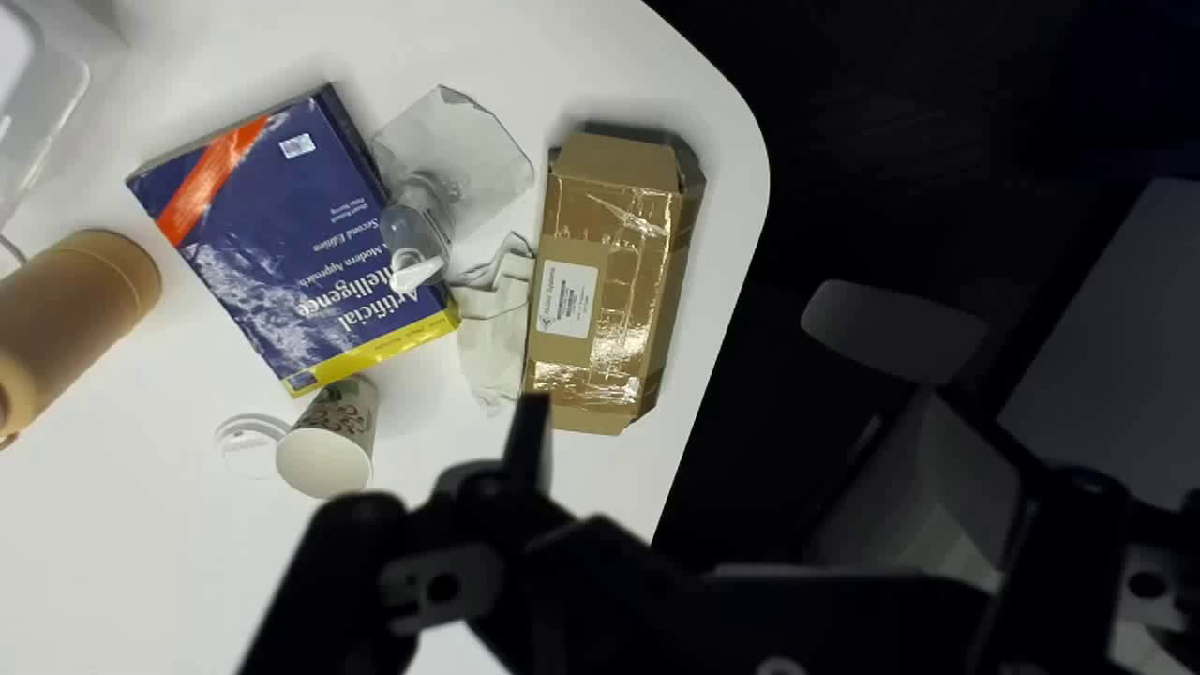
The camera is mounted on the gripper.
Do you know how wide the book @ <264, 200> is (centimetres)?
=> 18.4 cm, roughly.
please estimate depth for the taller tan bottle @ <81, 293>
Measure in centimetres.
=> Roughly 56.6 cm.
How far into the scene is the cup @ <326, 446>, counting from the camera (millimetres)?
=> Close to 648 mm.
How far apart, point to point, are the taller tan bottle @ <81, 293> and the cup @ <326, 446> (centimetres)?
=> ~23.3 cm
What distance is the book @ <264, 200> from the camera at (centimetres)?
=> The book @ <264, 200> sits about 59.6 cm away.
